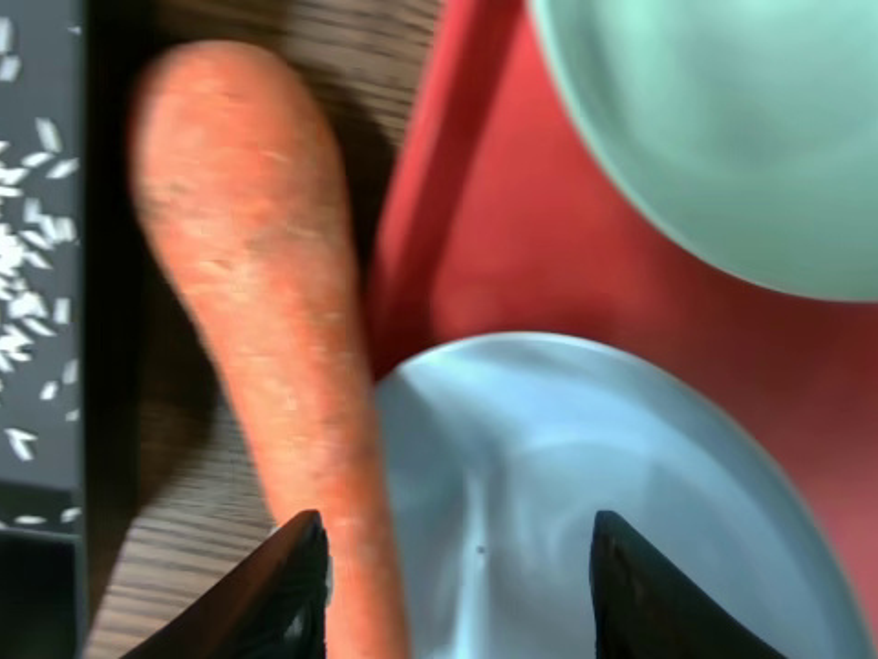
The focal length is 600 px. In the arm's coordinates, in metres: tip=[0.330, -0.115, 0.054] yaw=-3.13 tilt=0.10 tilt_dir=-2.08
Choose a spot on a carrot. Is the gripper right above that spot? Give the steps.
Carrot: pixel (236, 158)
Where the gripper would land: (450, 404)
Offset right in the image ≈ -0.038 m
Offset up in the image ≈ 0.055 m
Image right, in the arm's axes = (cos(yaw), sin(yaw)) = (cos(-3.13), sin(-3.13)) = (-1.000, -0.012)
Image up, in the arm's axes = (-sin(yaw), cos(yaw)) = (0.012, -1.000)
Move = offset right × image right + offset up × image up = -0.038 × (-1.000, -0.012) + 0.055 × (0.012, -1.000) = (0.039, -0.055) m
Target = tip + move = (0.330, -0.115) + (0.039, -0.055) = (0.369, -0.170) m
Distance to move = √(0.039² + (-0.055)²) = 0.067 m
Lined up (within 0.02 m)? 0.067 ≥ 0.02, so no
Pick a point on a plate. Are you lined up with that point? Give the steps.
Plate: pixel (542, 431)
Where the gripper would land: (450, 404)
Offset right in the image ≈ 0.022 m
Offset up in the image ≈ -0.010 m
Image right, in the arm's axes = (cos(yaw), sin(yaw)) = (cos(-3.13), sin(-3.13)) = (-1.000, -0.012)
Image up, in the arm's axes = (-sin(yaw), cos(yaw)) = (0.012, -1.000)
Move = offset right × image right + offset up × image up = 0.022 × (-1.000, -0.012) + (-0.010) × (0.012, -1.000) = (-0.022, 0.010) m
Target = tip + move = (0.330, -0.115) + (-0.022, 0.010) = (0.308, -0.105) m
Distance to move = √((-0.022)² + 0.010²) = 0.024 m
Lined up (within 0.02 m)? 0.024 ≥ 0.02, so no
